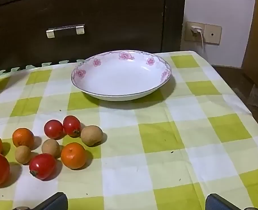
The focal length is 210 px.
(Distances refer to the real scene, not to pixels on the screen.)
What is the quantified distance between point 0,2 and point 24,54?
162 mm

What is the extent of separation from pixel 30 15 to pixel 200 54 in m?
0.733

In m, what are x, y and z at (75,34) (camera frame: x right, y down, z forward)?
(-0.122, -0.166, 0.463)

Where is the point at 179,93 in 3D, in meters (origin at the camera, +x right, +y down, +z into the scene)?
(0.090, -0.023, 0.378)

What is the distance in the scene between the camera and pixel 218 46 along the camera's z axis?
90.1 centimetres

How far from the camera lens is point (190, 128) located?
0.998ft

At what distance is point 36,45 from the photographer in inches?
18.99

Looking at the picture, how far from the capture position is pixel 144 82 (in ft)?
1.296

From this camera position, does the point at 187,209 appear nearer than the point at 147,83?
Yes

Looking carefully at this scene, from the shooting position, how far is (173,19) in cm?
46.7

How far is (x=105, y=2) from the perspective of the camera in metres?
0.442

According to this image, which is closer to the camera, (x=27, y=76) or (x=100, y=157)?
(x=100, y=157)

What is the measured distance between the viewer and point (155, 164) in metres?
0.252

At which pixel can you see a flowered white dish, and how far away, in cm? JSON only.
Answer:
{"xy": [121, 75], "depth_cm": 42.4}

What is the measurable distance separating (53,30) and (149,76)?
246 millimetres

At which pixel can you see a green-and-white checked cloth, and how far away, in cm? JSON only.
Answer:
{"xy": [163, 133], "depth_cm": 29.6}

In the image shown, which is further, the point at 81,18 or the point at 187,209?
the point at 81,18

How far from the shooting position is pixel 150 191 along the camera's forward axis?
22.1cm

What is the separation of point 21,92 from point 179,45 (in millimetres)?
380
